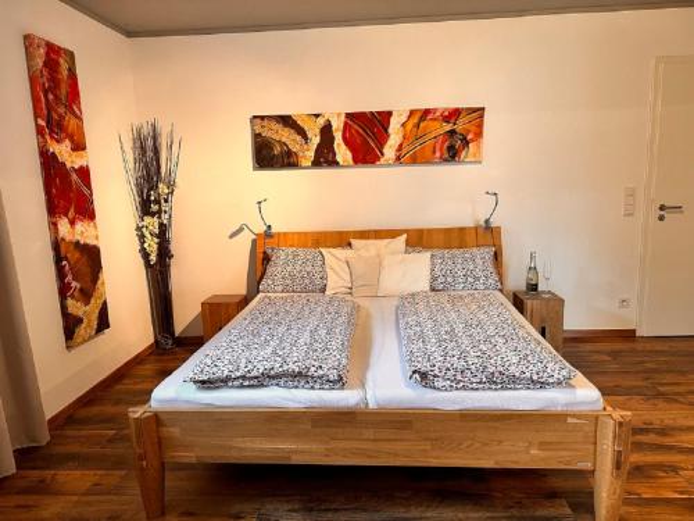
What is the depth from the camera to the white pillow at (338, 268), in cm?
304.9
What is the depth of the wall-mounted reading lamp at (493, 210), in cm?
332.0
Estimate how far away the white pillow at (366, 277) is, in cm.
298.8
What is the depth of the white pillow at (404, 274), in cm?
295.9
